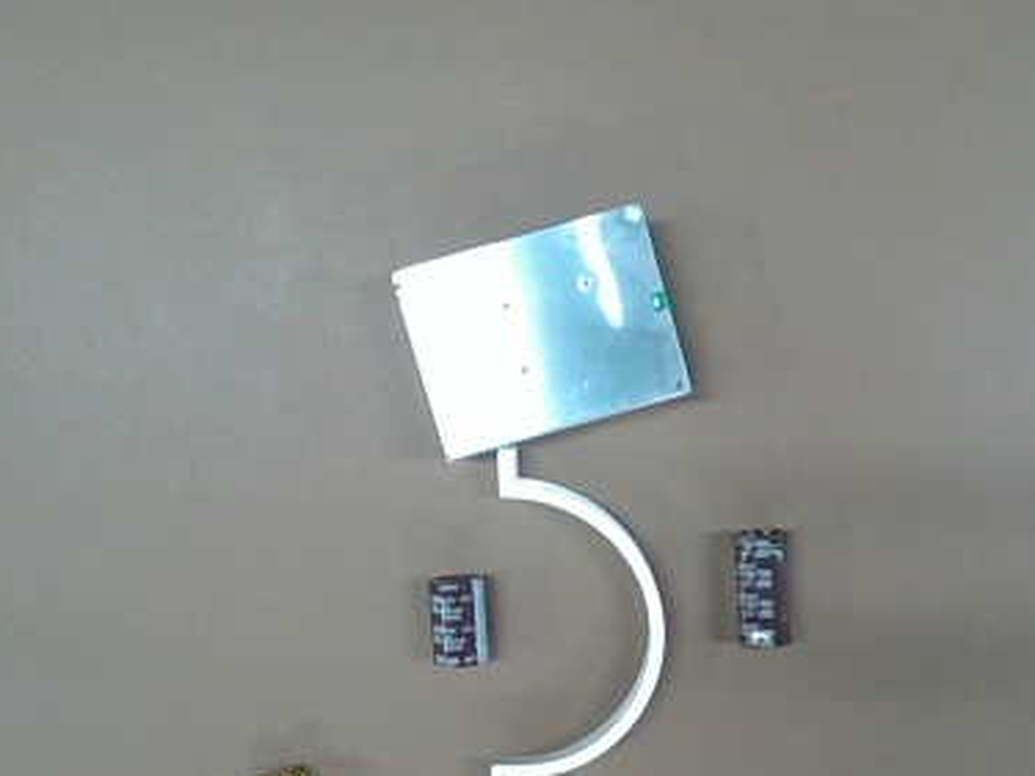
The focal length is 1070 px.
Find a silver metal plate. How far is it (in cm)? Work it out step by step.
Location: (542, 335)
Edge pixels: (420, 367), (667, 297)
Apparent size = √((667 - 420)² + (367 - 297)²) = 257 px
Real size ≈ 12.9 cm
Distance = focal length · real size / apparent size = 1070 · 12.9 / 257 = 53.7 cm
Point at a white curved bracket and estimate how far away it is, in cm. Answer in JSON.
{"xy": [525, 490], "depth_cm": 56.4}
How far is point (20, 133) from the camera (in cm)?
55.8
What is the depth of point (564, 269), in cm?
53.5
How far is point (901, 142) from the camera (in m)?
0.571
